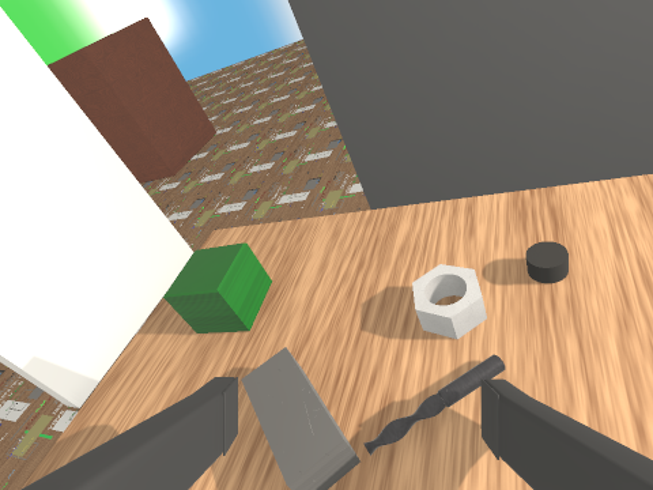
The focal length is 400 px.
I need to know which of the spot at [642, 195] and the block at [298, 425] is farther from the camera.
the spot at [642, 195]
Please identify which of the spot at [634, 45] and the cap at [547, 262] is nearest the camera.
the cap at [547, 262]
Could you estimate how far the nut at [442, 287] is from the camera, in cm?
21.3 centimeters
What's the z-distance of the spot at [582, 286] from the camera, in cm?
19.0 centimeters
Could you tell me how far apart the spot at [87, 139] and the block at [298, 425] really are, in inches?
59.3 inches
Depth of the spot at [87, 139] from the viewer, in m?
1.380 meters
